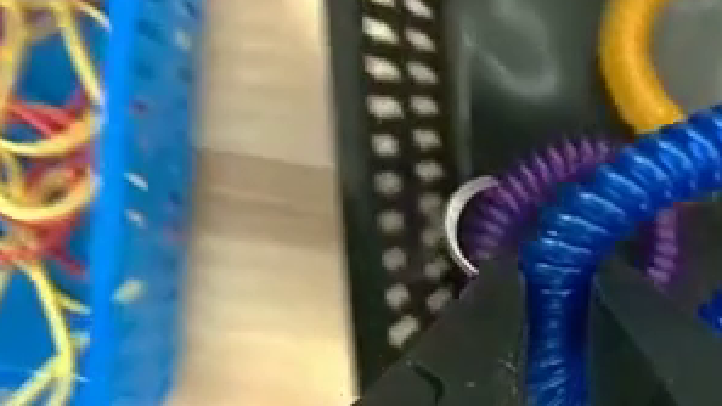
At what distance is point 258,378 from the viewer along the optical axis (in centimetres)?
19.9

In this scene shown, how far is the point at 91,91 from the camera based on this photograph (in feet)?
0.625

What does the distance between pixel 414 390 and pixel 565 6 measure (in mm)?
124

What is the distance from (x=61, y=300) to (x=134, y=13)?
0.282 ft

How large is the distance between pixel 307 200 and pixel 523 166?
5.2cm

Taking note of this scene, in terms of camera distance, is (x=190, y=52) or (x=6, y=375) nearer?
(x=190, y=52)

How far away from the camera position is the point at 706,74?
166mm

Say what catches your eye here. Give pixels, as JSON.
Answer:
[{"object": "purple coil", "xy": [531, 183]}, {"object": "blue coil ring", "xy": [696, 185]}]

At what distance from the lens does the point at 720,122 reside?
0.319 ft

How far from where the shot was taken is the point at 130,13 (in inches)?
5.32

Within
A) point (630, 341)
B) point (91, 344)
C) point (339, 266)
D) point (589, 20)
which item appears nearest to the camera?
point (630, 341)

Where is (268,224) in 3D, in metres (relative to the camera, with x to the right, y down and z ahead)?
(-0.021, 0.005, 0.194)

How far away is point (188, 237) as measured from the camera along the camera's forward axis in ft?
0.650

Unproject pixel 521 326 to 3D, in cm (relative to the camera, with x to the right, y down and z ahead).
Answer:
(1.7, 1.3, 8.4)

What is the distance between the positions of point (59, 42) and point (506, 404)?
0.160 metres

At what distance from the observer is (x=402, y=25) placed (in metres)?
0.152

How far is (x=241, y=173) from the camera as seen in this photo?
19.4 cm

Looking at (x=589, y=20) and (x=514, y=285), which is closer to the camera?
(x=514, y=285)
